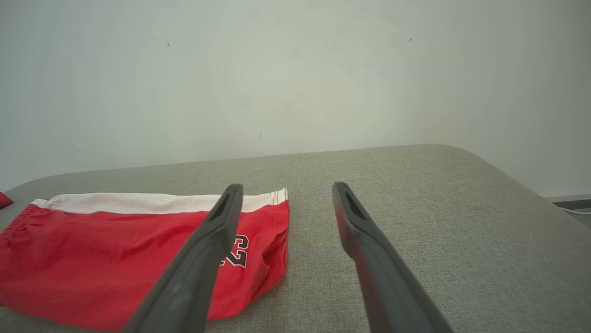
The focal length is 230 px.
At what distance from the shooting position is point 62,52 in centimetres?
52.2

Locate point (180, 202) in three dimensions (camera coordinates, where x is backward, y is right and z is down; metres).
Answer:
(-0.277, -0.140, 0.045)

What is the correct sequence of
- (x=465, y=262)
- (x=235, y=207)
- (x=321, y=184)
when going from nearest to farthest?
1. (x=235, y=207)
2. (x=465, y=262)
3. (x=321, y=184)

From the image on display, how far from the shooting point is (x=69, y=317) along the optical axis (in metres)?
0.17

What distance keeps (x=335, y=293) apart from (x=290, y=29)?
50.7 centimetres

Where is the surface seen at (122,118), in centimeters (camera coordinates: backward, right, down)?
(-58.8, -45.7, -12.7)

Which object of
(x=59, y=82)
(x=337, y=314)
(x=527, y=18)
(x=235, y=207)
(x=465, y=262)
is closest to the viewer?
(x=235, y=207)

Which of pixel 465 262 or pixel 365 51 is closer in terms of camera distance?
pixel 465 262

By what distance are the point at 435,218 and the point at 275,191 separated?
7.90 inches

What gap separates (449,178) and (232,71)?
1.606 feet

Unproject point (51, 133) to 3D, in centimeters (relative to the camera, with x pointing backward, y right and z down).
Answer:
(-61.3, -69.6, -9.3)

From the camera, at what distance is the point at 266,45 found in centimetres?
50.5

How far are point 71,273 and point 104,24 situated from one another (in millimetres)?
569

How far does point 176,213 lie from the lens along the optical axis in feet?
0.87

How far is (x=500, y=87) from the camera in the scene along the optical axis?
1.715ft

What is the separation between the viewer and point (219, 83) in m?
0.54

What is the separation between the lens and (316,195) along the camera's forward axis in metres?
0.31

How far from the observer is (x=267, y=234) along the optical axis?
0.751 feet

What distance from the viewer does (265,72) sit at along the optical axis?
53.0 cm

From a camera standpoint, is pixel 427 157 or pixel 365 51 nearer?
pixel 427 157

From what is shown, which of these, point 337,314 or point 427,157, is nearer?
point 337,314

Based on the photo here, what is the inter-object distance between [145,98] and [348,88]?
50.9 cm

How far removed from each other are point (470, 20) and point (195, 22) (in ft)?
1.97
